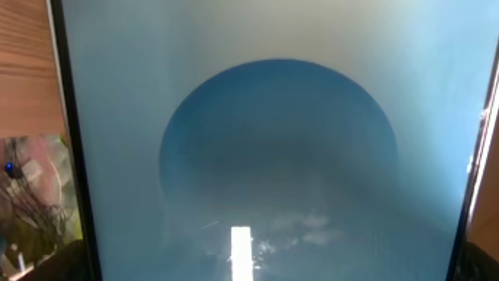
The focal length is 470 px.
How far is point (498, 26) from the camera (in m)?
0.07
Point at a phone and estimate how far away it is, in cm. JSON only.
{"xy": [282, 8], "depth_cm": 7.2}
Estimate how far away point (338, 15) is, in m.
0.07
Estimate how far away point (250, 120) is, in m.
0.08
